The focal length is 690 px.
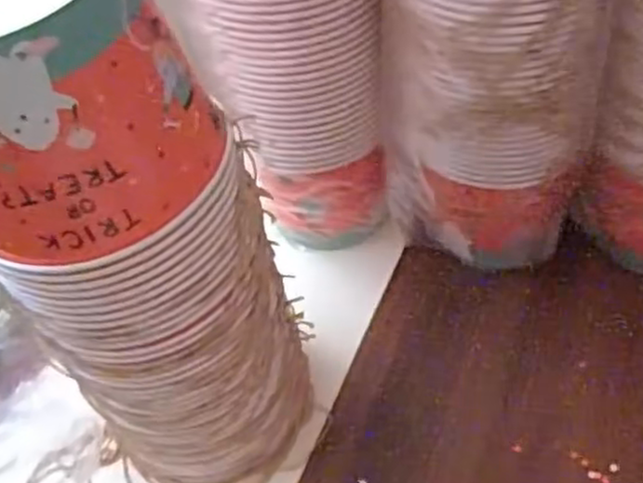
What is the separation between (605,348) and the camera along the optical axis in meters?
0.62

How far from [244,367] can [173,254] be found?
0.13 m

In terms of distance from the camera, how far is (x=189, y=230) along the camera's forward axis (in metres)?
0.42

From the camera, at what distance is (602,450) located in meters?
0.56

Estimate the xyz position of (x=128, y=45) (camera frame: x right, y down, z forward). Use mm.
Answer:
(-92, -96, 343)

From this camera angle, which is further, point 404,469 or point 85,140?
point 404,469

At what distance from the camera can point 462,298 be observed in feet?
2.18

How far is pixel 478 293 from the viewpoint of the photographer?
2.185 ft

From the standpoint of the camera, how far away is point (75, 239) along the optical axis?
383mm

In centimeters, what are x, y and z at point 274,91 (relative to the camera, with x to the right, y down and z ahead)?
(-3.7, -12.5, 57.8)

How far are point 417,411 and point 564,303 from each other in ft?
0.58

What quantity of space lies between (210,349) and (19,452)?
0.25 m

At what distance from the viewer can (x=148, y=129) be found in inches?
14.47

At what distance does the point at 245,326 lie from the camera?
0.50m

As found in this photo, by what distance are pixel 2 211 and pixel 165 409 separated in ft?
0.63

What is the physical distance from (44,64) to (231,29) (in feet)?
0.83

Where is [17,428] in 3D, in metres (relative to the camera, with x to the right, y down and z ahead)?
(-0.256, 0.158, 0.635)

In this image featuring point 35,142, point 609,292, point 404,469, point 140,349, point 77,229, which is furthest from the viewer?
point 609,292

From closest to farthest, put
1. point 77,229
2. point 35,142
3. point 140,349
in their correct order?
point 35,142 < point 77,229 < point 140,349

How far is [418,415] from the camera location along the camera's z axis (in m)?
0.60

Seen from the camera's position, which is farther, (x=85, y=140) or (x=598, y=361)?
(x=598, y=361)

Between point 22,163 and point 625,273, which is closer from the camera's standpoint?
point 22,163

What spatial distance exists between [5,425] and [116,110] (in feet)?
1.37
